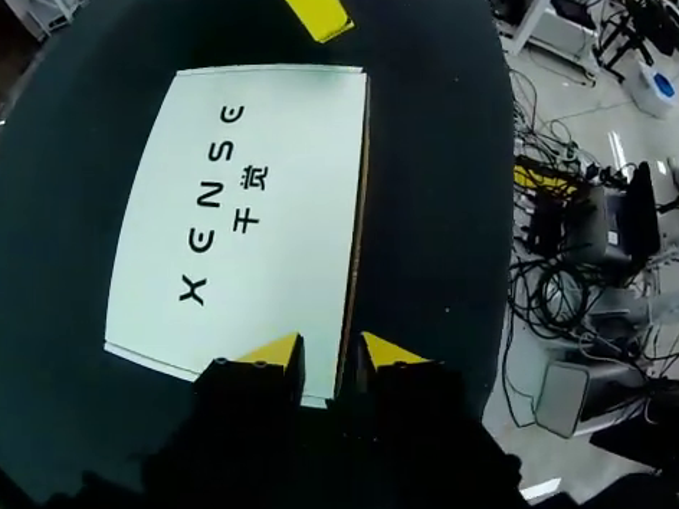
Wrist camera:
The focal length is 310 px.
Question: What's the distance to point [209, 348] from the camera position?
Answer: 144 millimeters

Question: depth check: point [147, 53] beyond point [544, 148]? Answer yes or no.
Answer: no

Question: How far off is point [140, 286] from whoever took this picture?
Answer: 149 millimeters

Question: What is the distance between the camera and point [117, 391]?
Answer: 170 millimeters

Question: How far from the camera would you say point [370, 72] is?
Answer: 209 millimeters

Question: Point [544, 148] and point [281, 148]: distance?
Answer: 1317 millimeters

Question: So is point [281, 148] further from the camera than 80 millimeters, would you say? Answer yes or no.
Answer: yes

